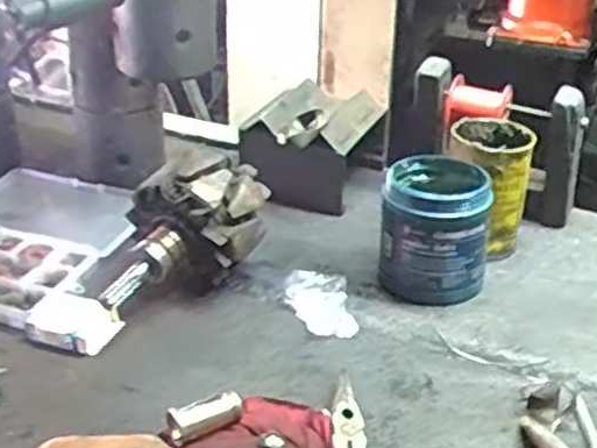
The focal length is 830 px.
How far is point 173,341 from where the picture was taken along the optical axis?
653mm

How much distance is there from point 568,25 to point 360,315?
559mm

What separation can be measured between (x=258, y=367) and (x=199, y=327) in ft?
0.231

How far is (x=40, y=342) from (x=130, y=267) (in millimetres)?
92

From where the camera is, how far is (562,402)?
0.575 meters

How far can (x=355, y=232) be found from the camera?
806mm

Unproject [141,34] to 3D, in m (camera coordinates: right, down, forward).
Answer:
(-0.133, -0.161, 0.711)

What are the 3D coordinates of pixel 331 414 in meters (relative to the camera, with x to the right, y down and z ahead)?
(0.022, 0.128, 0.554)

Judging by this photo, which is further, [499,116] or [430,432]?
[499,116]

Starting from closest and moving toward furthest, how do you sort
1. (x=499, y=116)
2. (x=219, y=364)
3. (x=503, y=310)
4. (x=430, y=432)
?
(x=430, y=432) → (x=219, y=364) → (x=503, y=310) → (x=499, y=116)

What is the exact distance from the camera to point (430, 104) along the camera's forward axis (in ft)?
2.741

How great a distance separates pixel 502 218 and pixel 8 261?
44.2 centimetres

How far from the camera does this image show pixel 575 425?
56.9cm

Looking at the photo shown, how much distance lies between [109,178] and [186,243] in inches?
8.63

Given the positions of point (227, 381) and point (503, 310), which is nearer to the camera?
point (227, 381)

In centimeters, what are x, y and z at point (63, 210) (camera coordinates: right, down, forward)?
(-22.6, -1.3, 81.0)

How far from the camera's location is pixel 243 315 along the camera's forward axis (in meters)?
0.688

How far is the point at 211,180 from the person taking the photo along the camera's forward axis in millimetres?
692

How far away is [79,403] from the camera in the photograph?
0.595 meters

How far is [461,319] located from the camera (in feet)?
2.255

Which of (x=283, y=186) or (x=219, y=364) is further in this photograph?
(x=283, y=186)

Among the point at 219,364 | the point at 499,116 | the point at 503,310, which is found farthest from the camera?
the point at 499,116

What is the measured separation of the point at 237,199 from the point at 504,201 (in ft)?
0.796
